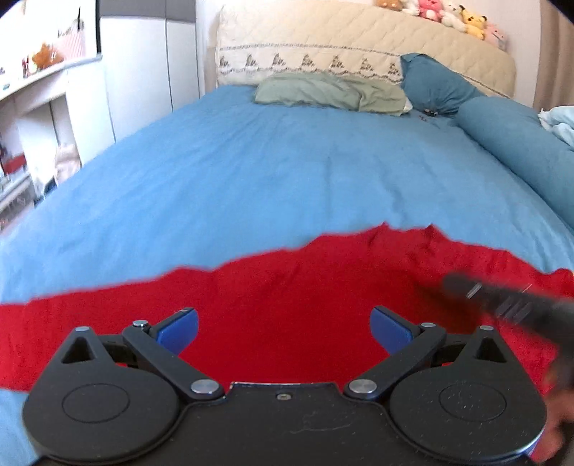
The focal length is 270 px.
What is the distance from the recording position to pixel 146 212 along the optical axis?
0.335 metres

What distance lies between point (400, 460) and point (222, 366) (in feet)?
0.550

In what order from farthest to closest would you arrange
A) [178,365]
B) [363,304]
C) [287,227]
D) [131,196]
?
[131,196] → [287,227] → [363,304] → [178,365]

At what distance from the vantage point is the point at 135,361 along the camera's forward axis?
82 millimetres

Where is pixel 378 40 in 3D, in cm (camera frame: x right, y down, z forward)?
(49.7, -108.7, 99.8)

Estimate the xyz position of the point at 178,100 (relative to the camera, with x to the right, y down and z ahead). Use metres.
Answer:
(-0.567, -0.799, 1.193)

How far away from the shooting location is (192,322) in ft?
0.411

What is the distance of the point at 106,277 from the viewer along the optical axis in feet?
0.797

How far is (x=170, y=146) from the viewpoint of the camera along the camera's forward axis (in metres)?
0.533

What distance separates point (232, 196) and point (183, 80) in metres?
1.282

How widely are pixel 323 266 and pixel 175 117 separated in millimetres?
750

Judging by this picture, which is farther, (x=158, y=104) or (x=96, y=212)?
(x=158, y=104)

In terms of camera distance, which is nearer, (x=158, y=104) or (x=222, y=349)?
(x=222, y=349)

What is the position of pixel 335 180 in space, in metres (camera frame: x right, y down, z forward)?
(0.084, -0.109, 0.414)

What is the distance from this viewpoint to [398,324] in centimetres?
10.5

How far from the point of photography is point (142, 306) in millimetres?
219

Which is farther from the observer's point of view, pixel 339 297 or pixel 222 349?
pixel 339 297

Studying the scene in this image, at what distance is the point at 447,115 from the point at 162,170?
1247 mm

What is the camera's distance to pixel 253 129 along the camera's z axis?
629 mm

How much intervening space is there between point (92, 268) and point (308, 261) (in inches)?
9.81

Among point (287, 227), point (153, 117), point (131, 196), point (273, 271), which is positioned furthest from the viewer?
point (153, 117)

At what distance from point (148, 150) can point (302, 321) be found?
1.715 ft

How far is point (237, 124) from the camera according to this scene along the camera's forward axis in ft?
2.203
